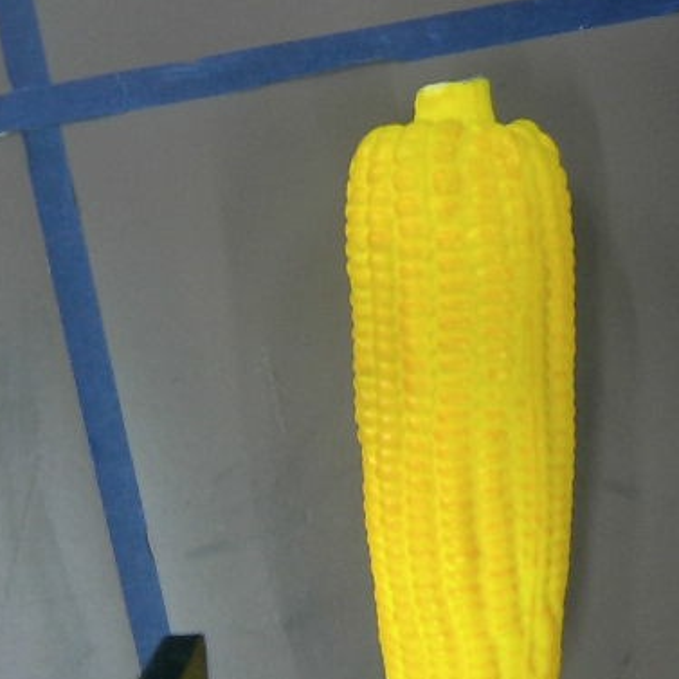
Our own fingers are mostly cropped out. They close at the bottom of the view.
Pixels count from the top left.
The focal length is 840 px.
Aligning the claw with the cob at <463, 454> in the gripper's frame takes 0.3 cm right and 3.3 cm up.
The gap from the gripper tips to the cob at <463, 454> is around 3.8 cm.
